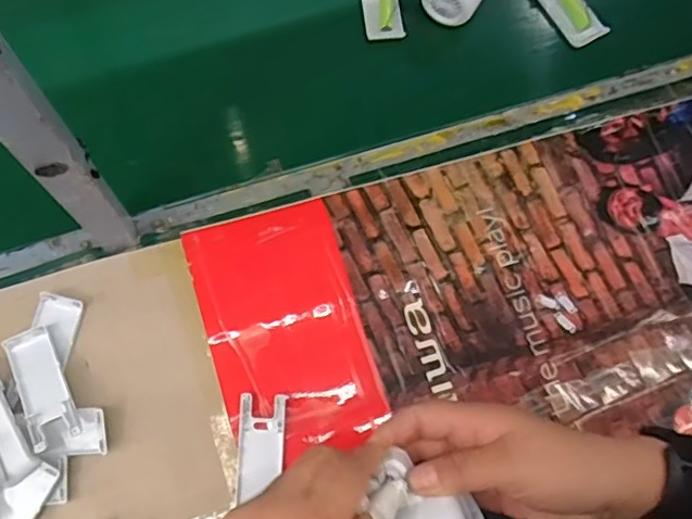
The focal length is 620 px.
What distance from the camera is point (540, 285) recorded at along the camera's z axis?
60.6cm

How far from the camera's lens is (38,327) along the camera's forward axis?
52.3 centimetres

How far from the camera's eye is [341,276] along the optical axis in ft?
1.907

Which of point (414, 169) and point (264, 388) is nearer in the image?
point (264, 388)

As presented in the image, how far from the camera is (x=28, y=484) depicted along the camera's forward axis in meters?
0.488

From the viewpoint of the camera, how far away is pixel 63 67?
32.73 inches

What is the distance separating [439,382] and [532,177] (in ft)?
0.755

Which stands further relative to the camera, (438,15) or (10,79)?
(438,15)

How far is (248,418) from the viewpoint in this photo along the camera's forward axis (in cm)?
52.4

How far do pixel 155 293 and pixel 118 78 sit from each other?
1.457 ft

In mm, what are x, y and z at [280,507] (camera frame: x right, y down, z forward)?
(-31, 116, 281)

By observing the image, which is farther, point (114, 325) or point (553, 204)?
point (553, 204)

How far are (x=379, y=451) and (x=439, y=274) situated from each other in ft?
0.940

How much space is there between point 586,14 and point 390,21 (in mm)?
208

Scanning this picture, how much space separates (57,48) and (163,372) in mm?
523

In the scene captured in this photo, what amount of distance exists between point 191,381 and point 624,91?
1.745 ft

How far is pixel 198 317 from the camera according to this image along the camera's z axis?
0.553 metres

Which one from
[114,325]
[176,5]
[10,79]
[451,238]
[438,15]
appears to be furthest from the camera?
[176,5]

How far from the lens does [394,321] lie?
57.8cm

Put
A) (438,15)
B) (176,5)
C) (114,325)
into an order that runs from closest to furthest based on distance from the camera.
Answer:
(114,325)
(438,15)
(176,5)

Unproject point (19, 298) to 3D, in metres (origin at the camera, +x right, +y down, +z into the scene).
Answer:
(-0.299, 0.035, 0.542)

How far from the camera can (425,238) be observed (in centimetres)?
60.3

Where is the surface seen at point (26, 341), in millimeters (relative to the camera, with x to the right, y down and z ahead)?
(-279, 72, 517)
